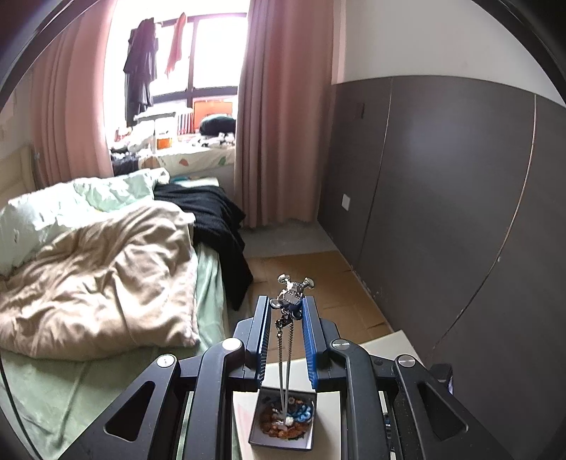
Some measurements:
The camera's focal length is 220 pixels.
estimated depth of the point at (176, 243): 641 millimeters
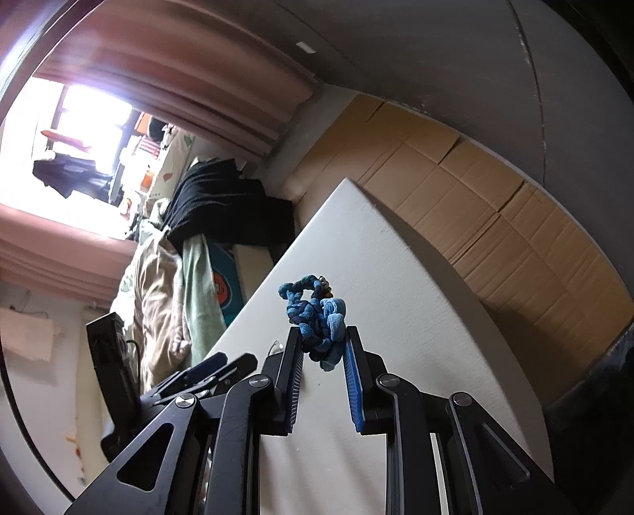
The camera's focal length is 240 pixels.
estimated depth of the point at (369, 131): 893 millimeters
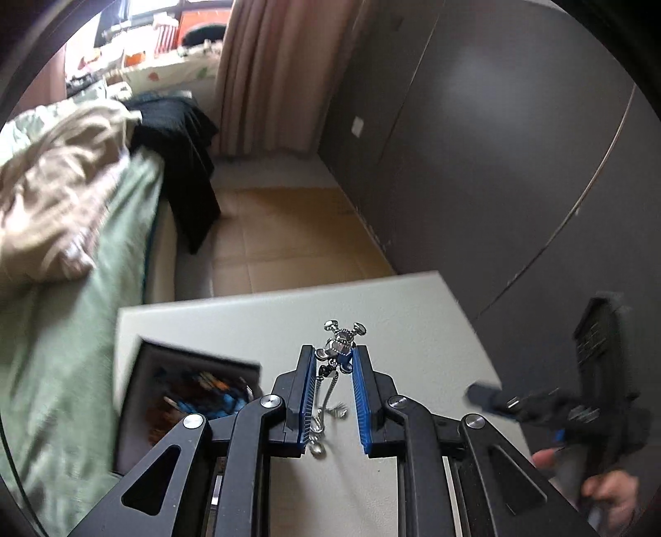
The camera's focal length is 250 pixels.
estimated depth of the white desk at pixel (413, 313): 313 millimeters
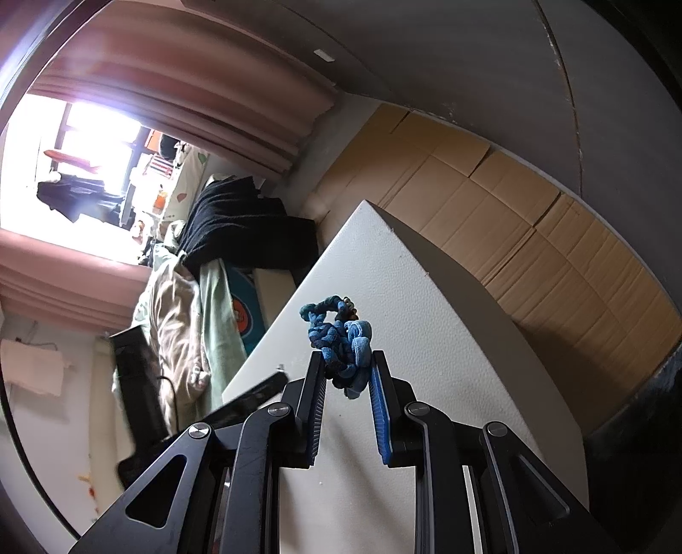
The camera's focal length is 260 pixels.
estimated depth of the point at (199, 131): 1027 millimeters
